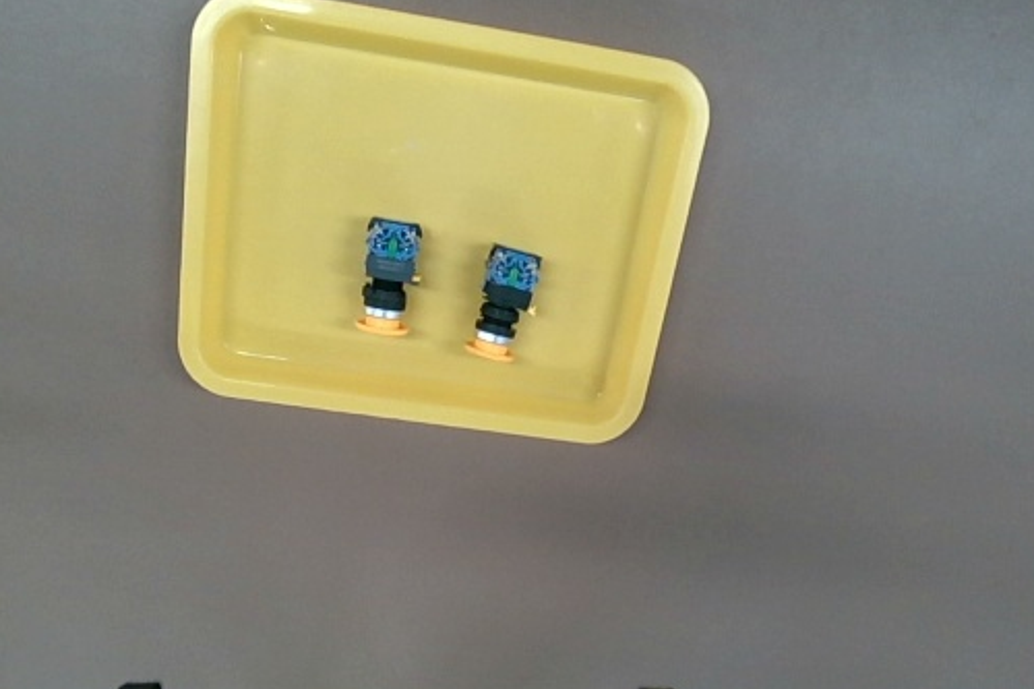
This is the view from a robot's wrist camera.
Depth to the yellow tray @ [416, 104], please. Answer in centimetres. It's about 53.6 centimetres away.
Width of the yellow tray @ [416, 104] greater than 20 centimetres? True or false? True.
